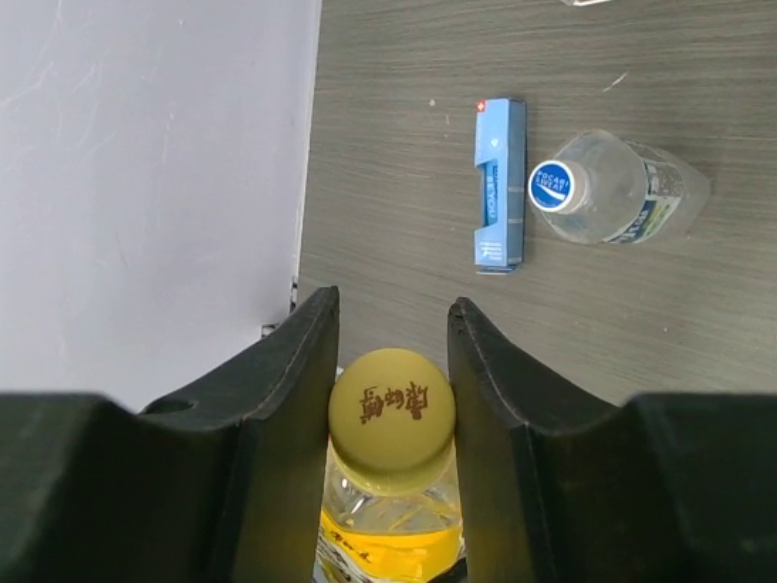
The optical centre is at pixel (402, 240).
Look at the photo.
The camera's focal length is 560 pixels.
Relative to the camera, where is the blue label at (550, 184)? Axes are x right, y down, z forward; units are centimeters. (8.3, -3.2, 31.1)
Where is the bottle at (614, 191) located with respect to the camera? Answer as x, y, z in centimeters, with axes x right, y down, z forward. (12.2, -2.9, 32.0)
